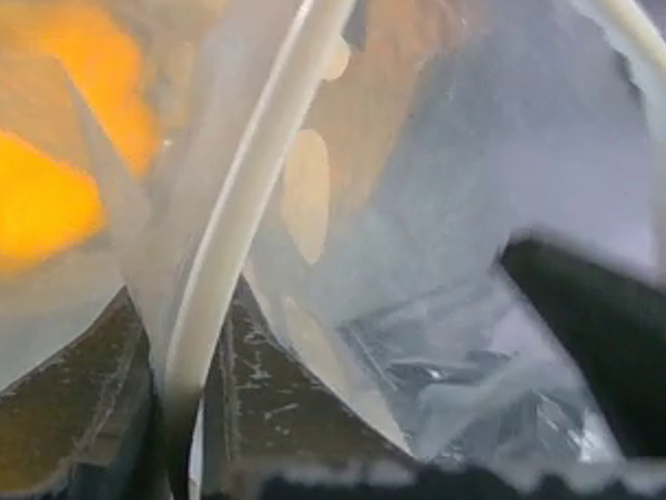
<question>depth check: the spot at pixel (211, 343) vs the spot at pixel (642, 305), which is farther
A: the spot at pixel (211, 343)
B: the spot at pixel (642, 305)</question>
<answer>B</answer>
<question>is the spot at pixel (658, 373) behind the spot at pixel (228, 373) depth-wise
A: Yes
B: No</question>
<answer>A</answer>
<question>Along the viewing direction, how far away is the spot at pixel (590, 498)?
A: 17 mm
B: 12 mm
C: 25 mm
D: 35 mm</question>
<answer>D</answer>
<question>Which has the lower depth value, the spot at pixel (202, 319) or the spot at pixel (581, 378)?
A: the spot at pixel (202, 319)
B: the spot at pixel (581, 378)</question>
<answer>A</answer>
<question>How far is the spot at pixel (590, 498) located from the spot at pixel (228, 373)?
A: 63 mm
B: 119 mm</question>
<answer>A</answer>
